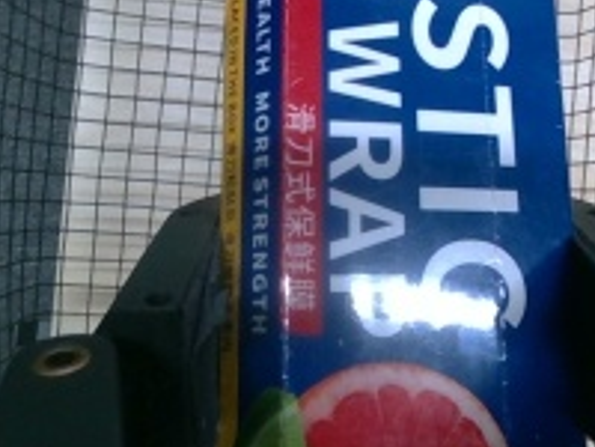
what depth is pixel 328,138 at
84mm or so.
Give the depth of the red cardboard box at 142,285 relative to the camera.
I can't see the red cardboard box here.
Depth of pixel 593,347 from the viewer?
It's about 81mm away.
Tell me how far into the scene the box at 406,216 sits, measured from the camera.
I'd estimate 84mm.
